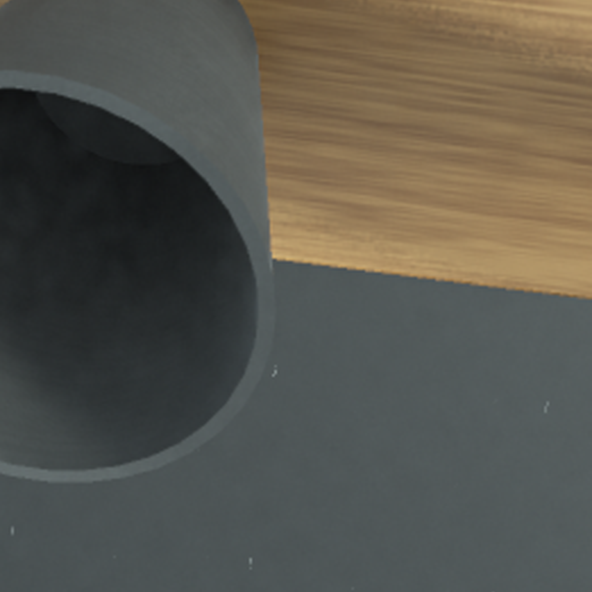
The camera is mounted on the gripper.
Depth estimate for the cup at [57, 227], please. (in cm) 29.6 centimeters
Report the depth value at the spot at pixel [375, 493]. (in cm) 123.4 centimeters
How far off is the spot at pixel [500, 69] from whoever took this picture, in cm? 30.6 centimeters
